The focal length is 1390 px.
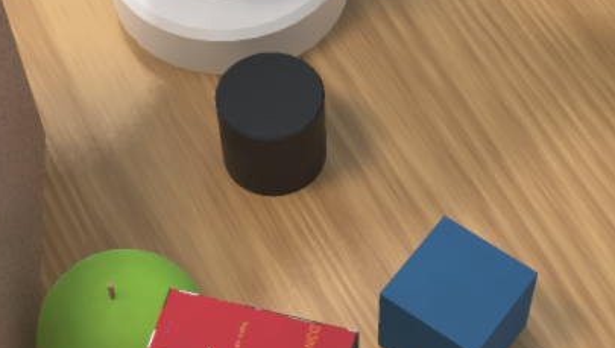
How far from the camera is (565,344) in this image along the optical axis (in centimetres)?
62.8

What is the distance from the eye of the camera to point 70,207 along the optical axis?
67.6 centimetres

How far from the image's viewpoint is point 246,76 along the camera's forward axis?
2.147 feet

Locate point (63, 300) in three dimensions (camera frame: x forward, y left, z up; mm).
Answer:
(575, 101, -52)

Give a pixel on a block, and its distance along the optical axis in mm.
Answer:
(454,307), 585 mm

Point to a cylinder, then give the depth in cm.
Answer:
(272, 123), 63.9 cm

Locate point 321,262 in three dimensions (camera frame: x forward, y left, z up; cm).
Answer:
(65.5, -0.7, -4.2)

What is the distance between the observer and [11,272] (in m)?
0.587

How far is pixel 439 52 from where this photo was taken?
2.370 feet

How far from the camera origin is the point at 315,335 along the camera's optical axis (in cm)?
44.8

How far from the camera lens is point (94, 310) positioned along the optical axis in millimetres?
567

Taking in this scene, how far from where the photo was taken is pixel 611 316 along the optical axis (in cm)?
63.4
